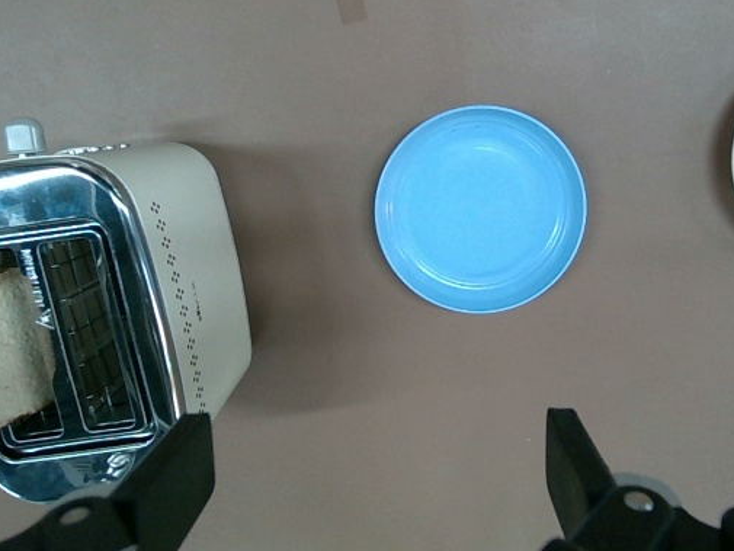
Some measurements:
Is the toaster near (196, 275) to your left, gripper-wise?
A) Yes
B) No
A
Approach-axis distance from fingertips to the toaster near (196, 275), please.
A) 7.5 centimetres
B) 14.5 centimetres
C) 54.3 centimetres
D) 28.0 centimetres
D
